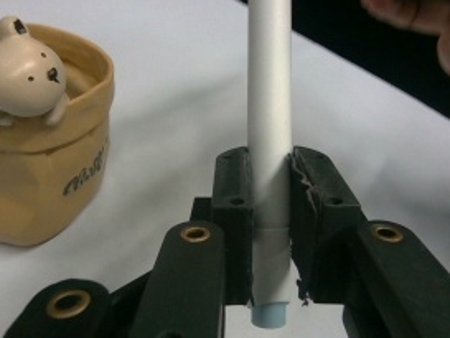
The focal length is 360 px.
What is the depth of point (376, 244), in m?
0.06
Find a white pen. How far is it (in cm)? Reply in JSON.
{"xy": [269, 76], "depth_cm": 8.8}
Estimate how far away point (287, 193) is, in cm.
9.4
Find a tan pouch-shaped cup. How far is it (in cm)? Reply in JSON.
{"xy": [10, 152], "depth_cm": 13.8}
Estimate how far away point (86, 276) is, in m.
0.17
